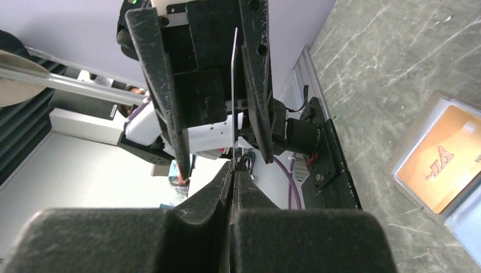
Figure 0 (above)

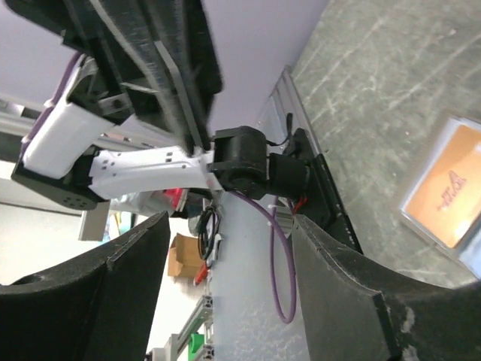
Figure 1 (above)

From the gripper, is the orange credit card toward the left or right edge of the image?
Right.
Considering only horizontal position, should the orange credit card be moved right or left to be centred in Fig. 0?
Left.
